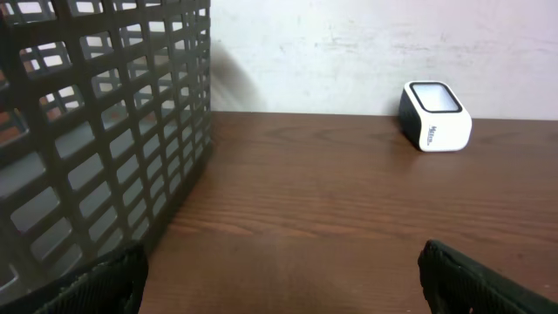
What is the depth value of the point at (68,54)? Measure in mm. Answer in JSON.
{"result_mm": 149}

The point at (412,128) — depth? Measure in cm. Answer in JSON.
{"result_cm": 48.0}

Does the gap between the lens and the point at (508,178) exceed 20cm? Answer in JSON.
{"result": true}

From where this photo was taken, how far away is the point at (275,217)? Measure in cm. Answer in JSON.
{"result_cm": 34.1}

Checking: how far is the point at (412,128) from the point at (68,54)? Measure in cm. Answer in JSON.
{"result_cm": 47.2}

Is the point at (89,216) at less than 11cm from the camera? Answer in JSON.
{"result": false}

